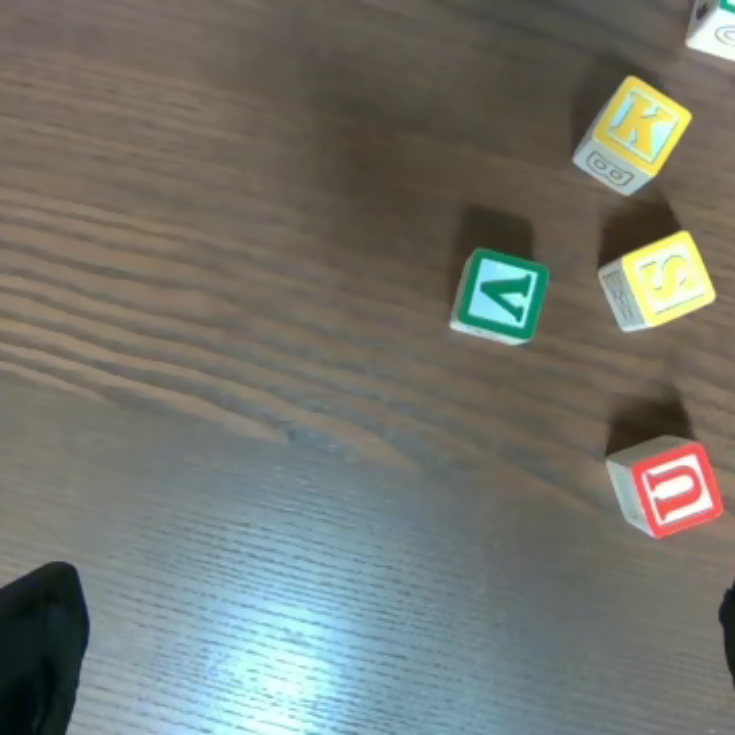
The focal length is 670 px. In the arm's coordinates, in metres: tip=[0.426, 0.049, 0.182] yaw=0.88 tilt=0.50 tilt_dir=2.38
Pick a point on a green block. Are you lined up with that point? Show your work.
Green block: at (501, 297)
Where the gripper would land: (380, 468)
Error right in the image ≈ 0.045 m
Error up in the image ≈ 0.070 m
Image right, in the arm's axes = (cos(yaw), sin(yaw)) = (cos(0.88), sin(0.88)) = (0.637, 0.771)
Image up, in the arm's axes = (-sin(yaw), cos(yaw)) = (-0.771, 0.637)
Move = error right × image right + error up × image up = 0.045 × (0.637, 0.771) + 0.070 × (-0.771, 0.637) = (-0.025, 0.079) m
New position = tip + move = (0.426, 0.049) + (-0.025, 0.079) = (0.401, 0.128) m
Distance to move = √((-0.025)² + 0.079²) = 0.083 m
Lined up (within 0.02 m)? 0.083 ≥ 0.02, so no
